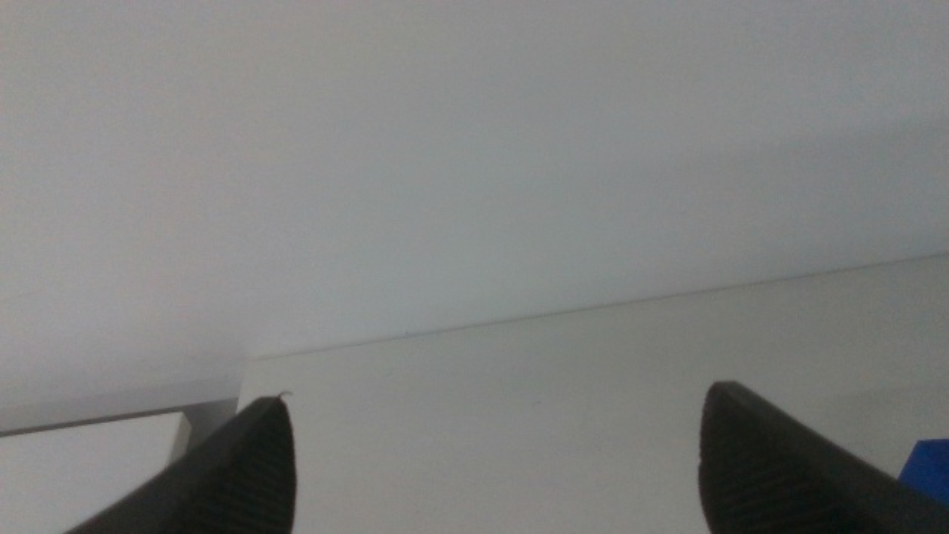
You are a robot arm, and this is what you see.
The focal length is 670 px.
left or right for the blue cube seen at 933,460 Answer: Right.
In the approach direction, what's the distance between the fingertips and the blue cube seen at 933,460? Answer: 0.217 metres.
